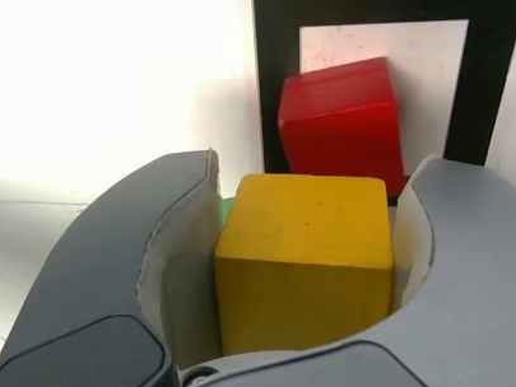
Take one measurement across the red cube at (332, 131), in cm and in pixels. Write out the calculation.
Real span ≈ 4.0 cm
Edges: (281, 138), (398, 124)
Apparent span = √((398 − 281)² + (138 − 124)²) = 118 px
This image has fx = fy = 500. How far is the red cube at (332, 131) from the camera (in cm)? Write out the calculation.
Depth = focal length × real span / apparent span = 500 × 4.0 / 118 = 16.9 cm
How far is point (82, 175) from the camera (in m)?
0.26
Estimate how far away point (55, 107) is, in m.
0.24
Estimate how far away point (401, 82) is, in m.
0.20
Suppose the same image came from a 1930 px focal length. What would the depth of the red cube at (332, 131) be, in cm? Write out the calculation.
Depth = focal length × real span / apparent span = 1930 × 4.0 / 118 = 65.4 cm
